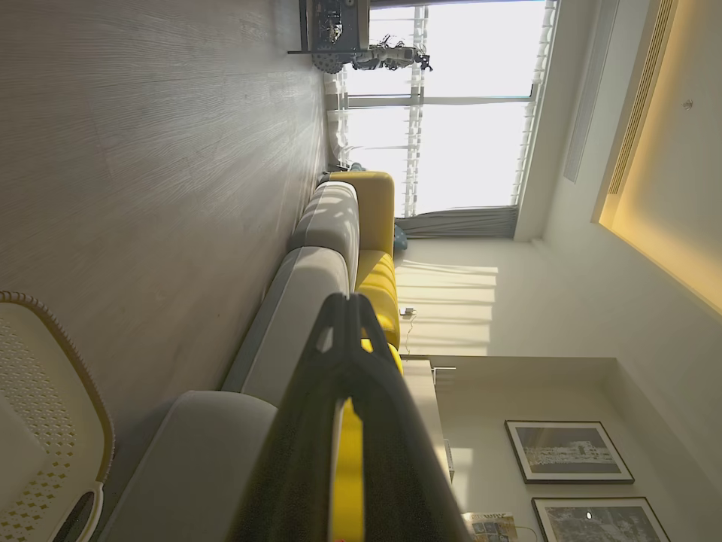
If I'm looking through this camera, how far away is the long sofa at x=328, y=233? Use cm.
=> Measured from the camera, the long sofa at x=328, y=233 is 203.5 centimetres away.
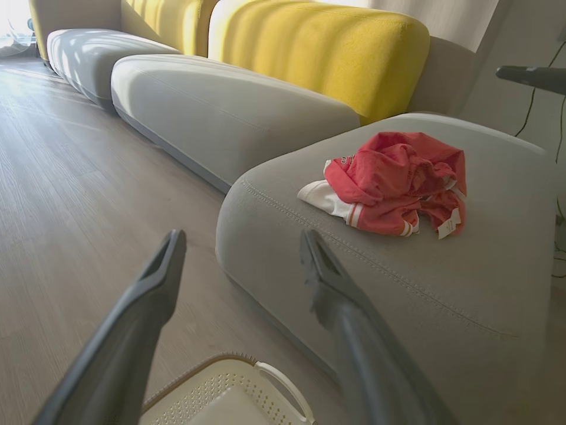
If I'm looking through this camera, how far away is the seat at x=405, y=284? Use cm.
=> Measured from the camera, the seat at x=405, y=284 is 42.1 centimetres away.
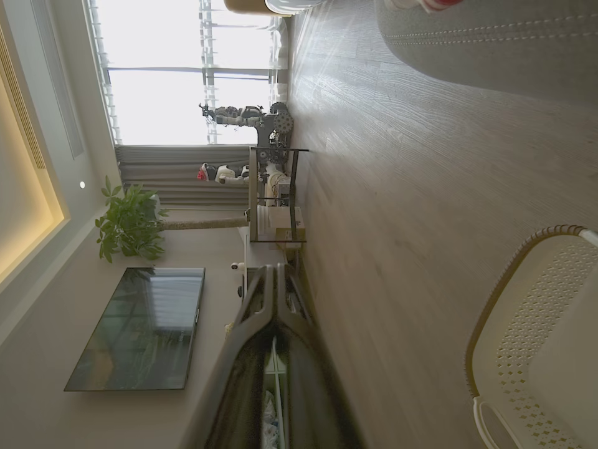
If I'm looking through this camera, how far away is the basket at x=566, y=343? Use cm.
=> Measured from the camera, the basket at x=566, y=343 is 42.6 centimetres away.
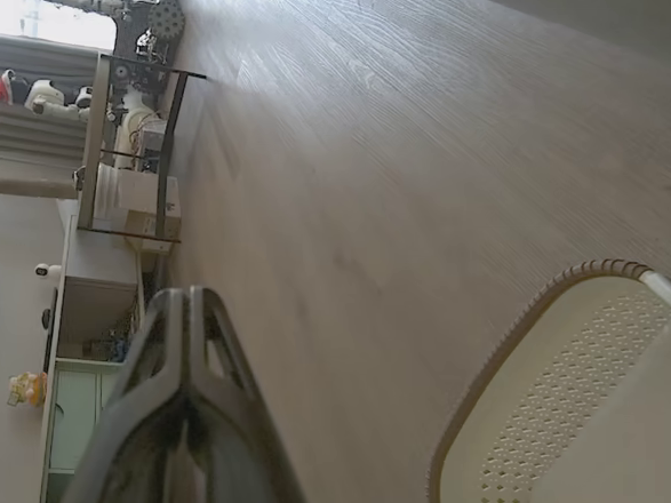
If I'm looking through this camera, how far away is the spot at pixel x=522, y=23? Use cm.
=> Measured from the camera, the spot at pixel x=522, y=23 is 72.0 centimetres away.
